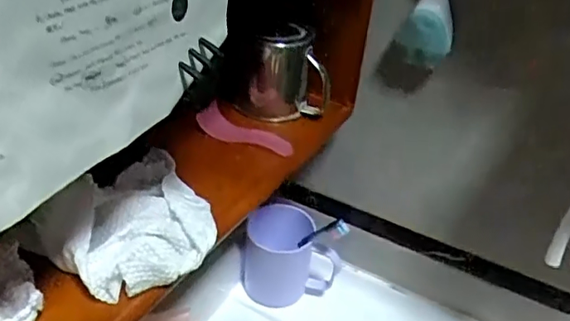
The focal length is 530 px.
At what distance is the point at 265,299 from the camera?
2.224 feet

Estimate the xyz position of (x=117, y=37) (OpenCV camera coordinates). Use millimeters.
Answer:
(-73, -54, 233)

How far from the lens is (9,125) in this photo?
7.78 inches

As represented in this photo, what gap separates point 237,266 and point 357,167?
0.202m

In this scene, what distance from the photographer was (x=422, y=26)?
1.643 feet

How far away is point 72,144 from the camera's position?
22.8 centimetres

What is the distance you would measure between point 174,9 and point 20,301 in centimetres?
18.3

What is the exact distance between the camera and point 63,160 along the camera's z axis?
8.88 inches

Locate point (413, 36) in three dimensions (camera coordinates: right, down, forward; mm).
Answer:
(126, -121, 524)

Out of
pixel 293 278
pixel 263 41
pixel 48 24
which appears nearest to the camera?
pixel 48 24

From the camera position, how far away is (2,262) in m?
0.318

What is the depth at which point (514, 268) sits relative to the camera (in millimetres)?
581

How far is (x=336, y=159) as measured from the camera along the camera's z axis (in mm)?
655

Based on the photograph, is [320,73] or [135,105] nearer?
[135,105]

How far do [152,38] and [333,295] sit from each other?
0.492 meters

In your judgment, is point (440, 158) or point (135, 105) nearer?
point (135, 105)

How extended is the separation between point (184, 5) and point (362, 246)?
470 millimetres

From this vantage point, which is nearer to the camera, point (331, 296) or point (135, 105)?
point (135, 105)

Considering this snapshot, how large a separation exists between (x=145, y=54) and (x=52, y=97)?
5.5 centimetres

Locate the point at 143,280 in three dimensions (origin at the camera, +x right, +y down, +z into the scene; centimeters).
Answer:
(-8.4, 7.1, 31.7)

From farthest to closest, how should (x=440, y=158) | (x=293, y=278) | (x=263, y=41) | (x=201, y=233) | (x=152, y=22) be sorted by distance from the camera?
(x=293, y=278)
(x=440, y=158)
(x=263, y=41)
(x=201, y=233)
(x=152, y=22)

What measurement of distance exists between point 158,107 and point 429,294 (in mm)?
497

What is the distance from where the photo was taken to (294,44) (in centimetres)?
47.8
